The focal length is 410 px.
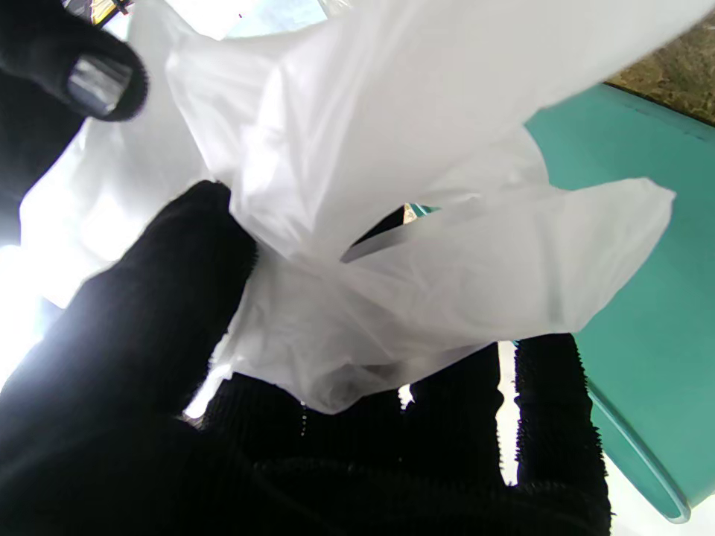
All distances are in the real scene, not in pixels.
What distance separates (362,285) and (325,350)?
0.018 meters

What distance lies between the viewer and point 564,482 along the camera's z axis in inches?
4.00

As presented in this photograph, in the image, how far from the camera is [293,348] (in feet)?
0.302

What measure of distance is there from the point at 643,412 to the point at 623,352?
2.6 centimetres

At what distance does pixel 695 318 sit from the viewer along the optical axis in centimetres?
18.6

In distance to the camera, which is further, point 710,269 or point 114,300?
point 710,269

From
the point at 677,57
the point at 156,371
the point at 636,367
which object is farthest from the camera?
the point at 677,57

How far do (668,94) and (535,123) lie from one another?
7.0 cm

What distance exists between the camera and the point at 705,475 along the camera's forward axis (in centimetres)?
17.6

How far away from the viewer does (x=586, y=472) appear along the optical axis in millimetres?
103

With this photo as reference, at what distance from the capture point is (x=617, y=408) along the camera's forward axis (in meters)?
0.179

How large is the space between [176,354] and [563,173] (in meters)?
0.251

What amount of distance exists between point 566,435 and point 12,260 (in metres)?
3.135

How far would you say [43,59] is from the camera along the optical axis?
100mm

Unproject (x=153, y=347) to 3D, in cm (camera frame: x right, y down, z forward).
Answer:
(-3.2, 1.2, 6.0)

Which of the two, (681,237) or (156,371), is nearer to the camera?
(156,371)

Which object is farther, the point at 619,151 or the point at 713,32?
the point at 619,151

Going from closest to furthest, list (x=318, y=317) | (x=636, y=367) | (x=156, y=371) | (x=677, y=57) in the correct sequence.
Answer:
(x=156, y=371) < (x=318, y=317) < (x=636, y=367) < (x=677, y=57)

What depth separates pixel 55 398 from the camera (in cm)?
5.2

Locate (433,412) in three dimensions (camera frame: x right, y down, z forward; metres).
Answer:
(0.019, 0.037, 0.105)

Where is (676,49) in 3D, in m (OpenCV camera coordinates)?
(0.165, -0.113, 0.222)

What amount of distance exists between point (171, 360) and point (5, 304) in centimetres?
292.0

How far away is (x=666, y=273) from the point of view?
7.87 inches
